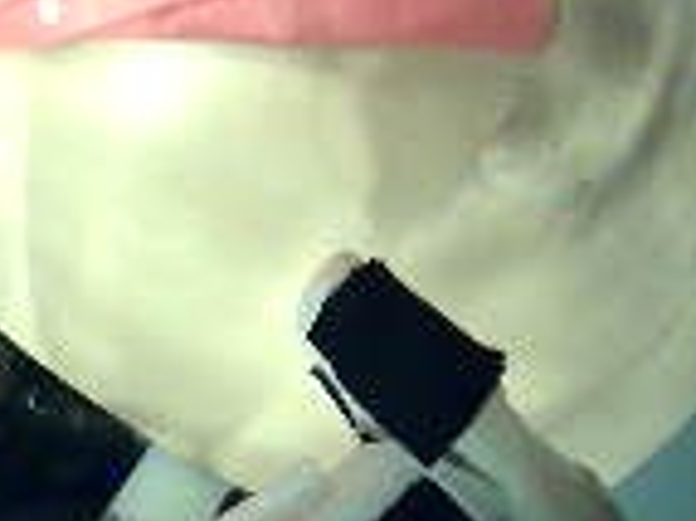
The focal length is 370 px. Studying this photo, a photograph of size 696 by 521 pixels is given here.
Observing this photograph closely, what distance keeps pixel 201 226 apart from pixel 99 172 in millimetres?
68

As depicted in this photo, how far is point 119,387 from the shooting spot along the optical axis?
27.7cm

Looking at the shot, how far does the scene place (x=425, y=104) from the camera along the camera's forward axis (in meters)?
0.143

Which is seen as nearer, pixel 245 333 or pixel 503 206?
pixel 503 206

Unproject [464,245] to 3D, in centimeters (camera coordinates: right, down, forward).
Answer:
(5.3, -0.5, 17.5)

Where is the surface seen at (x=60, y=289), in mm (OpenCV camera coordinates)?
(-208, 34, 223)

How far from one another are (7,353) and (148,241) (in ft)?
1.497

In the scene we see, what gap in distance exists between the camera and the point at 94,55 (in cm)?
12.9

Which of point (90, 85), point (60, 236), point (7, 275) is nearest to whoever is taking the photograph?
point (90, 85)

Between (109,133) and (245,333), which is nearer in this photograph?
(109,133)

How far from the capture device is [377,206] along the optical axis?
0.168m

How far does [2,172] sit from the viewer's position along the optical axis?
169 millimetres

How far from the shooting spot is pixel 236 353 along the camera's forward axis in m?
0.227

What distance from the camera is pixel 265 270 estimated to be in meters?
0.190

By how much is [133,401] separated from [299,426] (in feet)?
0.489

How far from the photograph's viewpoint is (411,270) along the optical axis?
0.184 metres

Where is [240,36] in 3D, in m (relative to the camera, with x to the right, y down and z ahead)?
(-0.037, -0.090, 0.128)

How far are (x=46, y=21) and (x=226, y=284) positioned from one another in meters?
0.179

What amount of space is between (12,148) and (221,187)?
6.04 inches

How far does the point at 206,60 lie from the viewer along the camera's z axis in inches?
5.24

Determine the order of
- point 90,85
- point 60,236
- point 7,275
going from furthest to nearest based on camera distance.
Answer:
point 7,275
point 60,236
point 90,85

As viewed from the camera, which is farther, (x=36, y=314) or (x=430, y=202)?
(x=36, y=314)

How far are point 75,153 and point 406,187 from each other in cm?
17.6
